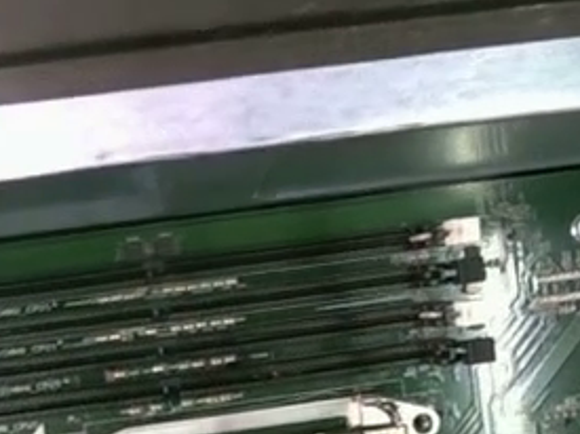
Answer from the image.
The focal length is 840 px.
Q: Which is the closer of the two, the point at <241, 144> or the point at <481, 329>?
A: point at <241, 144>
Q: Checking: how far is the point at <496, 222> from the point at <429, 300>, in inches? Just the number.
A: 1.2
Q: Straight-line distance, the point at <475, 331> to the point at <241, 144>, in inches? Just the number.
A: 6.3
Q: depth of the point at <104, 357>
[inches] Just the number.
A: 8.6
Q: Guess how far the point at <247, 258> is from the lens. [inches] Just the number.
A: 8.8
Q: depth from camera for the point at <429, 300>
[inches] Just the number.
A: 8.9
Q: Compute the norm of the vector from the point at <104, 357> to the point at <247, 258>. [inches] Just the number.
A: 1.8
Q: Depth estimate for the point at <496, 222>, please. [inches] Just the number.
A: 9.3
